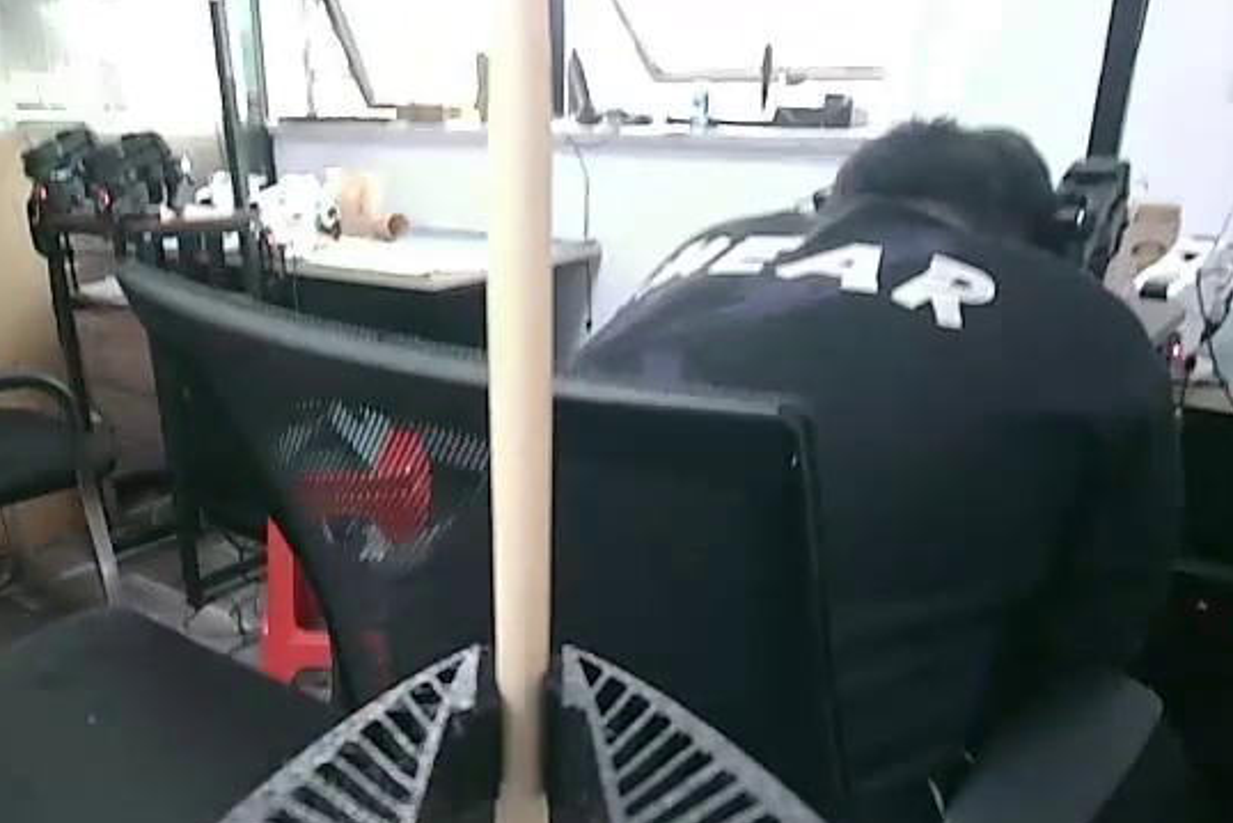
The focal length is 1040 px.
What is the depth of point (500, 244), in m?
0.119
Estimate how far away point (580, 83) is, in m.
2.455
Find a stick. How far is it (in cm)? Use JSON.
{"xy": [519, 134], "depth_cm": 11.6}
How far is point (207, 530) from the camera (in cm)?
232.8
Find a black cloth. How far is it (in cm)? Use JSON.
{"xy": [998, 448], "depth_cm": 68.4}
